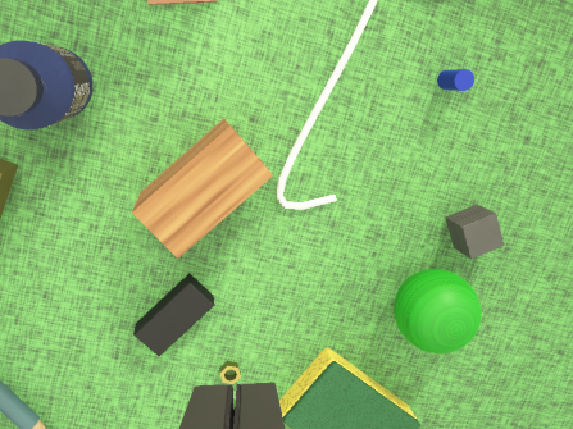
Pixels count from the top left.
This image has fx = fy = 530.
how much left or right till im lined up with the cap at (x=455, y=80)
Options: right 15.2cm | left 15.2cm
right 15.2cm
Based on the wrist camera, what up or down move of the end effector aligns it with the bottle at (x=33, y=83)?
Options: up 9.5cm | down 9.5cm
up 9.5cm
Up or down from the gripper's aim in the wrist cam: how far to the cap at (x=455, y=80)?
Options: up 10.3cm | down 10.3cm
up 10.3cm
